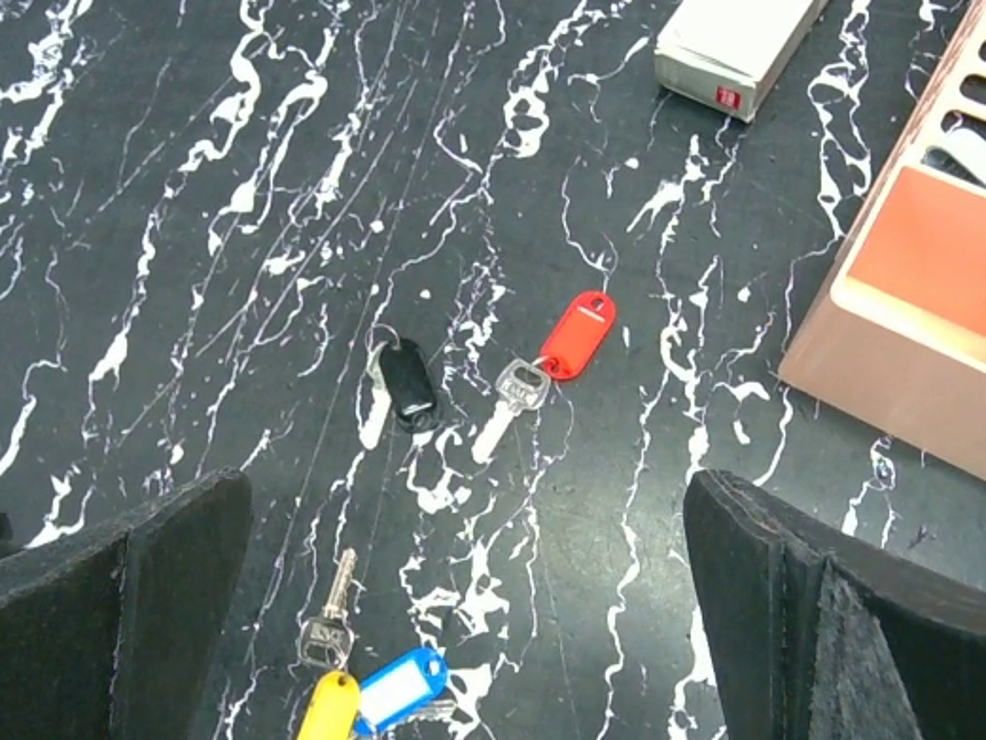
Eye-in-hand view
Please report the distance between the fingertips and the red-tagged key located at <587, 320>. Measure in cm. -> 22 cm.
Tell me the distance from the viewpoint to the yellow key located at <330, 714>. Measure in cm. -> 32 cm.
how far to the bare metal key located at <326, 642> from the fingertips
Measure in cm. -> 21 cm.
Is the fingertip distance to the black-tagged key located at <402, 364> shorter than 40 cm? -> Yes.
Tell me which way, left or right, the TCP should go for the yellow key located at <330, 714>. -> Left.
